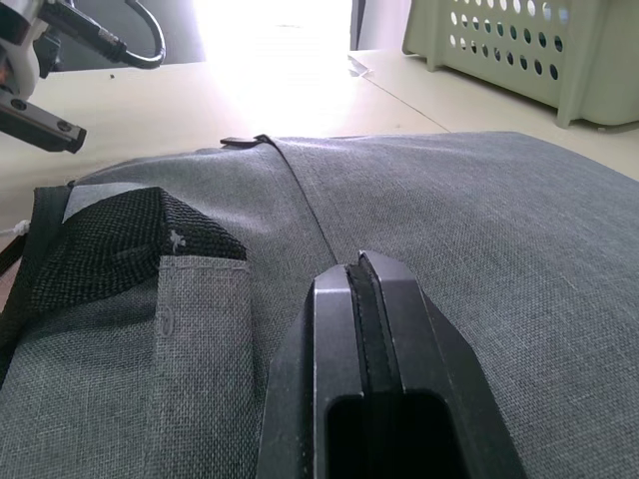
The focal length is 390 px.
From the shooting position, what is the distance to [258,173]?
0.167m

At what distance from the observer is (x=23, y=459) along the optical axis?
0.259ft

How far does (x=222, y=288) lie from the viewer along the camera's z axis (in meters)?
0.098

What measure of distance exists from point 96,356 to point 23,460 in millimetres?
24

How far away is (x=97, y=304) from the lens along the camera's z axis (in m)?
0.103

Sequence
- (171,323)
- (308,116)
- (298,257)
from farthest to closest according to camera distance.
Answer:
(308,116)
(298,257)
(171,323)

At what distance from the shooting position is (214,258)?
0.339 feet

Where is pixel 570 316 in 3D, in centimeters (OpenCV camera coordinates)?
(6.4, 2.1, 10.0)

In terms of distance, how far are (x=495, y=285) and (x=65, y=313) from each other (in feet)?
0.382

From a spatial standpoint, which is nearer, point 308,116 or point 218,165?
point 218,165

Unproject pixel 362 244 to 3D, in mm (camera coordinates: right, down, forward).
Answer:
(14, 3, 128)

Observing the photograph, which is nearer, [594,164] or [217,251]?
[217,251]

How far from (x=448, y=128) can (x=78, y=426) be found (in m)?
0.311

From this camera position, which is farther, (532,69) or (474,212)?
(532,69)

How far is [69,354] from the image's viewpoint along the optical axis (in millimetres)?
95

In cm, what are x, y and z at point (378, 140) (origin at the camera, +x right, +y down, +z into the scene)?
(3.1, -5.0, 20.5)

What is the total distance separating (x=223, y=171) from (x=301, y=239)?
0.057m

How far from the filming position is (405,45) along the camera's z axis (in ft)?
1.681

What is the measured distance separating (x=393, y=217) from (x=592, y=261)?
0.209 ft

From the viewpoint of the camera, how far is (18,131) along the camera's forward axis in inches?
7.65

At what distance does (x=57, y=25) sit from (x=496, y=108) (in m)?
0.336

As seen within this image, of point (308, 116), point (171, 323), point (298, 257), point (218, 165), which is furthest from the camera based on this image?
point (308, 116)

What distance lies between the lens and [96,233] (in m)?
0.115
